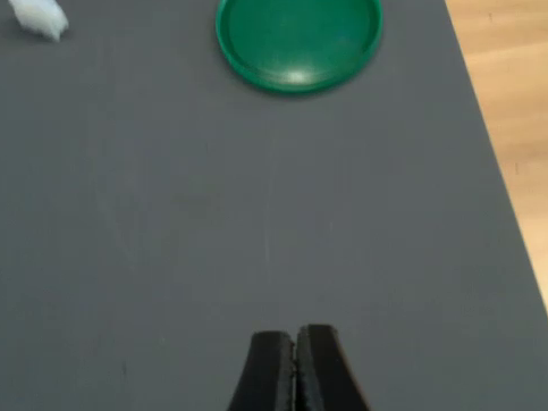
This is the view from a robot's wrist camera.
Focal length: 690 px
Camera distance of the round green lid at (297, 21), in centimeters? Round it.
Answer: It's roughly 37 cm from the lens.
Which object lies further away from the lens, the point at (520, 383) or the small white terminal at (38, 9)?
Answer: the small white terminal at (38, 9)
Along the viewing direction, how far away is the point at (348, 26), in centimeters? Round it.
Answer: Estimated at 37 cm.
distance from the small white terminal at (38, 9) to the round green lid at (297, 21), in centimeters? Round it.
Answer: Looks like 14 cm.
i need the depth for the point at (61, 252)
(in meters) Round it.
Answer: Maybe 0.32 m.
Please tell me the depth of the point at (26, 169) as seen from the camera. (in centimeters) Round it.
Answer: 34 cm, roughly.
